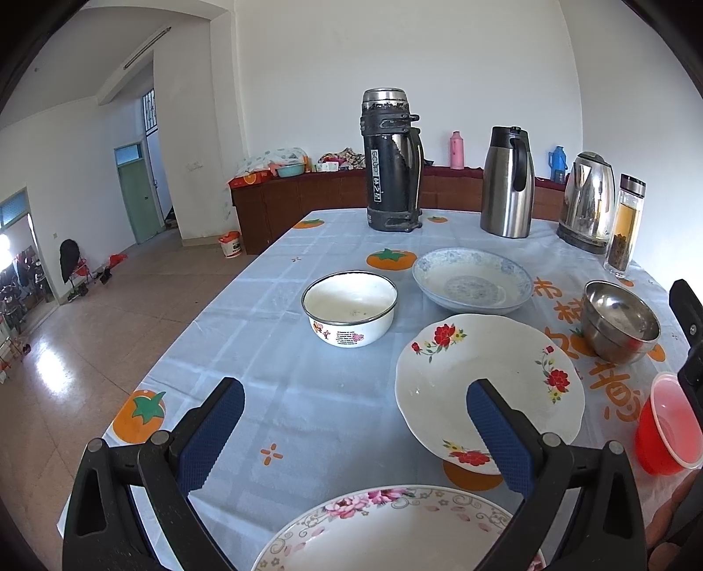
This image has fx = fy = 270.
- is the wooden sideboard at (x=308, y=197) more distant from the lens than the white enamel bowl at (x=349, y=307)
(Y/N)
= Y.
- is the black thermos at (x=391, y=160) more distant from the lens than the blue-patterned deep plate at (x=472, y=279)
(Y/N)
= Y.
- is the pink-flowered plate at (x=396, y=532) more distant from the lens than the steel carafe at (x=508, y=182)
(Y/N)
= N.
